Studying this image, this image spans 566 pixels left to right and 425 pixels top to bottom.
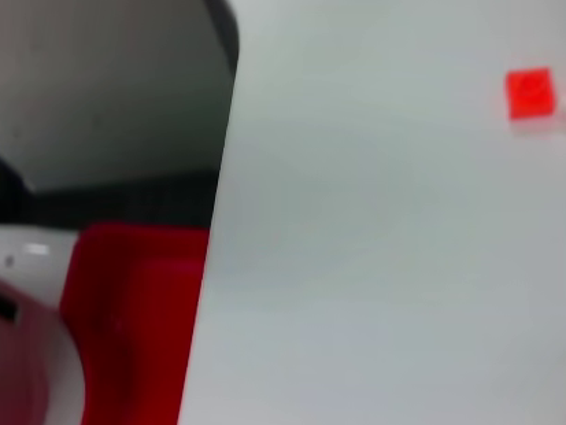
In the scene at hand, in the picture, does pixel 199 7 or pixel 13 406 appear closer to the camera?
pixel 13 406

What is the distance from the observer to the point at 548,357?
10.86 inches

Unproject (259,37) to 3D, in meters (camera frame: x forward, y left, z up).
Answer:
(0.342, 0.010, 0.072)

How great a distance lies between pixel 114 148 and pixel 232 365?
2.491 feet

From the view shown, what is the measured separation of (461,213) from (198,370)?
0.360ft

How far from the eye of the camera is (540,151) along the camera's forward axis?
0.303 metres

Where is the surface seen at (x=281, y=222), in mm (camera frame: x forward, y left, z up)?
(310, 1, -4)

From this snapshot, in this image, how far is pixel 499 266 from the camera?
29.0 cm

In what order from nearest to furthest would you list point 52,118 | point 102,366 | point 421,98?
1. point 421,98
2. point 102,366
3. point 52,118

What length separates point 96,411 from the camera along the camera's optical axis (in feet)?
2.447

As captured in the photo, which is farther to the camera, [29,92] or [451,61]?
[29,92]

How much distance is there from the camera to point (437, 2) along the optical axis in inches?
13.14

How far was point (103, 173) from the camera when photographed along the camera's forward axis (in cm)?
106.9

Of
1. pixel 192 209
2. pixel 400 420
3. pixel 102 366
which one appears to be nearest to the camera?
pixel 400 420

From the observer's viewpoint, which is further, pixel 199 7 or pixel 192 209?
pixel 192 209

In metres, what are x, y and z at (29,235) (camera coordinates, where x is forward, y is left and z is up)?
(0.873, 0.262, -0.024)

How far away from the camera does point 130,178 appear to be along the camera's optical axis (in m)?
1.087

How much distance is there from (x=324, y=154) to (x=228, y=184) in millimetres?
39

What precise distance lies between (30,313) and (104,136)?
13.17 inches

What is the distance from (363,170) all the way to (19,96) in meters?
0.675

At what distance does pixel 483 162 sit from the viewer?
305mm

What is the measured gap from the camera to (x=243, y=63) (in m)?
0.339

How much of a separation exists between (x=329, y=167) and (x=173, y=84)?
0.626 meters
